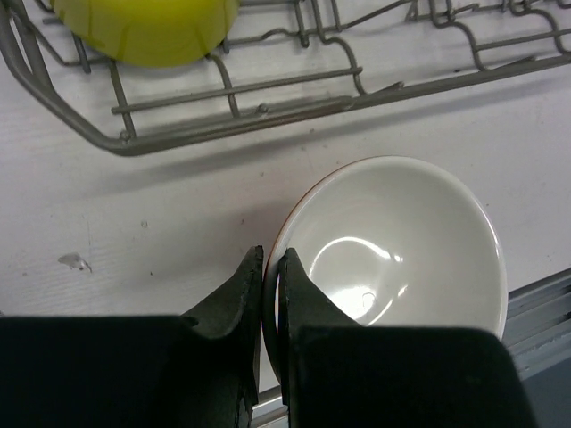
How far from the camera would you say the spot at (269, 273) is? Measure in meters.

0.126 m.

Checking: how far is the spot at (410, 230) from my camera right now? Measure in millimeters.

176 mm.

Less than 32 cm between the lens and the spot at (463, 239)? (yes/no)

Yes.

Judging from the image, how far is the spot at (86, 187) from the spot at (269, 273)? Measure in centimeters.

15.3 cm.

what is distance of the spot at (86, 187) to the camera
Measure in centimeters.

21.3 cm.

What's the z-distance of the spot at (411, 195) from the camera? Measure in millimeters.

161 mm.

